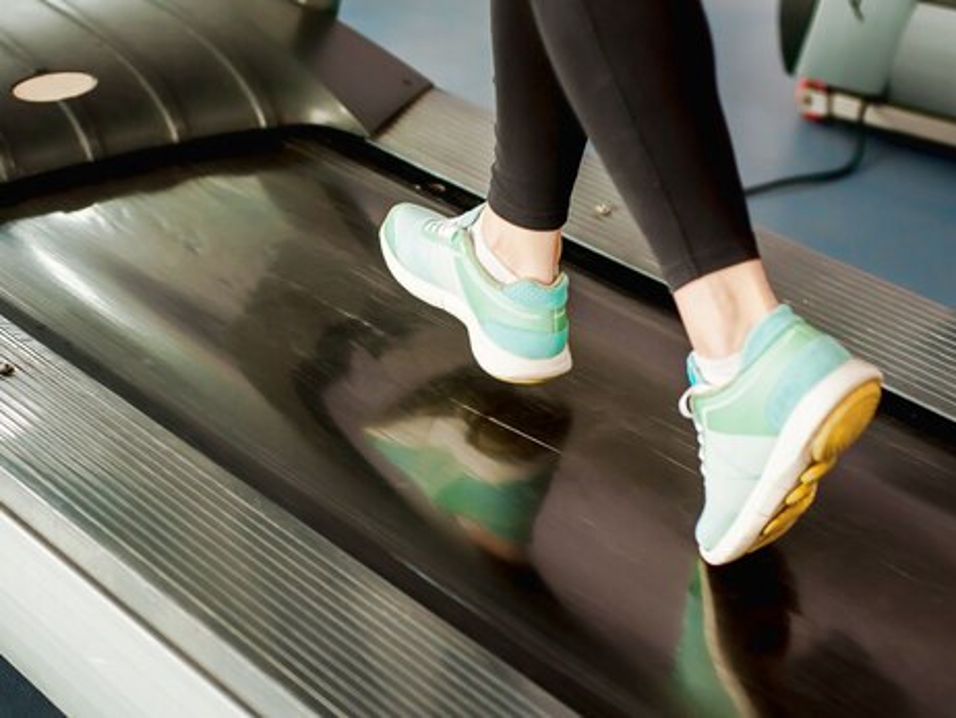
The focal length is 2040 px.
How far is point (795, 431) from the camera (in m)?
1.88
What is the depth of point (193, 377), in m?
2.44
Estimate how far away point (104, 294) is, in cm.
258.9
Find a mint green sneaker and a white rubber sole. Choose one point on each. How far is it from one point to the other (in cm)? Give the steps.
Mint green sneaker: pixel (774, 431), depth ≈ 191.2 cm
White rubber sole: pixel (801, 458), depth ≈ 189.9 cm
Difference across the image ≈ 3.4 cm
Depth difference = 191.2 - 189.9 = 1.3 cm
Distance = √(difference across the image² + depth difference²) = √(3.4² + 1.3²) = 3.6 cm
